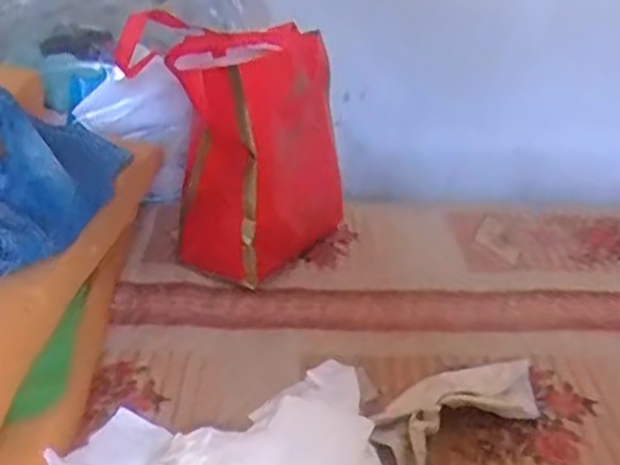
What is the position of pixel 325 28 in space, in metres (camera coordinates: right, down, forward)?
(0.041, -0.539, 1.966)

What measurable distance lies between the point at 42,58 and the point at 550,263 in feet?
2.700

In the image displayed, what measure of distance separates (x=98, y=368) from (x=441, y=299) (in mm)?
462

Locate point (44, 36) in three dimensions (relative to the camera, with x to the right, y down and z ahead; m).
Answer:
(-0.414, -0.306, 1.152)

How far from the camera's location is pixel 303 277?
109.8 cm

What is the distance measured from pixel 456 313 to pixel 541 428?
0.235 metres

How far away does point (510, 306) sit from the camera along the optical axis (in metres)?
1.031

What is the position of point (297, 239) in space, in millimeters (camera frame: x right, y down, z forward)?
(-19, 10, 1117)

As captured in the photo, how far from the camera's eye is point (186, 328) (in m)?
0.952

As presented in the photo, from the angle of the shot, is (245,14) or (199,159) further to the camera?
(245,14)

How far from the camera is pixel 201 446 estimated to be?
72.5 cm

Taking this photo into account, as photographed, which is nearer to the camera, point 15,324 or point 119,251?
point 15,324

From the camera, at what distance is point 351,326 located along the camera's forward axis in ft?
3.296

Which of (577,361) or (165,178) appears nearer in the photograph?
(577,361)

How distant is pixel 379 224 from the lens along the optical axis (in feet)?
3.871

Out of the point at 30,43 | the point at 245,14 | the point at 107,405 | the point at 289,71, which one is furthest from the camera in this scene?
the point at 245,14

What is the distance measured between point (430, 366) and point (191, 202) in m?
0.437

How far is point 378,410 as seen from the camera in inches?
32.83

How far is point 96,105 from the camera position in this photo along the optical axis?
1.163 meters

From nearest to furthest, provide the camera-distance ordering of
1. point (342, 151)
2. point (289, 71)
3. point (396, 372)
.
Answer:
1. point (396, 372)
2. point (289, 71)
3. point (342, 151)

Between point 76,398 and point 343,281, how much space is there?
1.505 feet

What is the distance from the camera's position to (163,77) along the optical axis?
1086mm

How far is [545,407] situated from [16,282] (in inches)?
22.91
